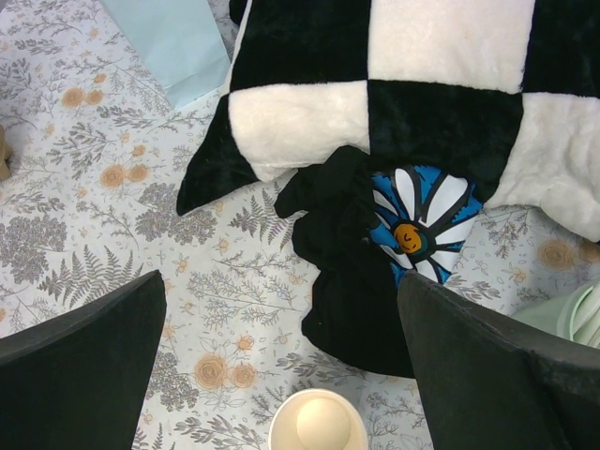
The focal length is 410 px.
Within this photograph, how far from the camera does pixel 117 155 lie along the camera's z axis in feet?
2.013

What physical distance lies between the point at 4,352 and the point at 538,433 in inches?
3.79

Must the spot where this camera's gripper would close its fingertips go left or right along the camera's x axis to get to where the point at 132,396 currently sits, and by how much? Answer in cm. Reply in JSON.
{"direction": "left", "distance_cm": 4.2}

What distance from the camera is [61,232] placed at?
1.894ft

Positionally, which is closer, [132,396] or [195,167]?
[132,396]

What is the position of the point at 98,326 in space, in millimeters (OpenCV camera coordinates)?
(-48, 24, 94)

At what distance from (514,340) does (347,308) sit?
380 millimetres

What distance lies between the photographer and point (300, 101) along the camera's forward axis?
42.4cm

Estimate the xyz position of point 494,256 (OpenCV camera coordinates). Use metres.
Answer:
(0.238, 0.039, 0.505)

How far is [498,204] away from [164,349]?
44.0 centimetres

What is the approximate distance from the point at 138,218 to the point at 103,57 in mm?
322

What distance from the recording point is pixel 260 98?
1.416ft

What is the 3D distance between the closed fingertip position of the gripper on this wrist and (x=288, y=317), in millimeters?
368

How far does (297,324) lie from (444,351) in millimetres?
405

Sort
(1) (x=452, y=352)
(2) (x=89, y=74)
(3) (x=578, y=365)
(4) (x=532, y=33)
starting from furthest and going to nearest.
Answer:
(2) (x=89, y=74) → (4) (x=532, y=33) → (1) (x=452, y=352) → (3) (x=578, y=365)

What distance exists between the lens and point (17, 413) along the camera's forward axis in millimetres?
65

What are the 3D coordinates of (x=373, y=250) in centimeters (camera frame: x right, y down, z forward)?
(8.5, 3.0, 47.6)

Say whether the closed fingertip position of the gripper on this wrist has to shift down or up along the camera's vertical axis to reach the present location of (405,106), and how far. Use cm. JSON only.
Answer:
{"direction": "up", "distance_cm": 13.8}

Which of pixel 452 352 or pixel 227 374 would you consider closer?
pixel 452 352

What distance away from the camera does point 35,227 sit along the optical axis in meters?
0.585

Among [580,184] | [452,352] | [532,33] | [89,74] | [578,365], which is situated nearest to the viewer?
[578,365]

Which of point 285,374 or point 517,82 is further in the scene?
point 285,374

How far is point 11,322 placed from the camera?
0.537 metres

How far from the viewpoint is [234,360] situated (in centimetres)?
49.2

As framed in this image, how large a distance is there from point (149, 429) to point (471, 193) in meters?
0.464

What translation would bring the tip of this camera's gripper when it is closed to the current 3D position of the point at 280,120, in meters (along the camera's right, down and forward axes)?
(-0.014, -0.132, 0.287)

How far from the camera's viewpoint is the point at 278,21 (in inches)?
17.17
